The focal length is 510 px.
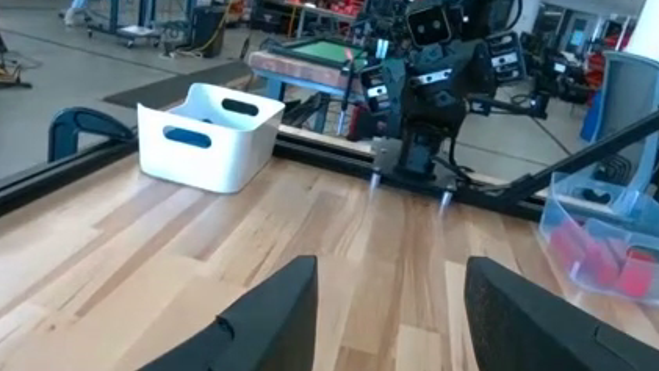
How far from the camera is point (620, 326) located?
1.600 feet

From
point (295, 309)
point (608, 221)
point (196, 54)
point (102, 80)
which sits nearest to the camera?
point (295, 309)

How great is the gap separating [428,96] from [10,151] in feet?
8.98

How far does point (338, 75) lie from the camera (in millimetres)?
1771

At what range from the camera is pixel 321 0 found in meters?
4.53

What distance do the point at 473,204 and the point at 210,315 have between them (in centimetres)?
46.6

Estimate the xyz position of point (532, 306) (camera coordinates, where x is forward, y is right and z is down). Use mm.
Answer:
(80, 33, 19)

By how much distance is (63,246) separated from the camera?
1.434 feet

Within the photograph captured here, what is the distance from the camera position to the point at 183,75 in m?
4.72

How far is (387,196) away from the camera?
70.1 centimetres

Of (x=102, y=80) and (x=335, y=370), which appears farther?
(x=102, y=80)

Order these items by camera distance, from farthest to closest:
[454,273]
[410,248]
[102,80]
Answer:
[102,80] → [410,248] → [454,273]

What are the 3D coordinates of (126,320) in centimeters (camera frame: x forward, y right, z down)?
(36.7, -14.5, 9.6)

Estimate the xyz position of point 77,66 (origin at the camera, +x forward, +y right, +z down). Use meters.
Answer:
(4.473, -2.165, -1.024)

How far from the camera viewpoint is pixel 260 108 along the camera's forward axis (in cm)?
74.6

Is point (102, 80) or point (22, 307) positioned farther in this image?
point (102, 80)

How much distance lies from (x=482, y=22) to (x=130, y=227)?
1.500ft

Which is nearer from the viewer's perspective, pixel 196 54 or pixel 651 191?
pixel 651 191

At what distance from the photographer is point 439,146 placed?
0.73m

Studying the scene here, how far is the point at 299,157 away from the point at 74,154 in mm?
301

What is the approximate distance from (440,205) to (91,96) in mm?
3723

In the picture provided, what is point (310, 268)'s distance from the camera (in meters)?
0.10

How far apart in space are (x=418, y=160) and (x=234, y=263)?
1.198ft
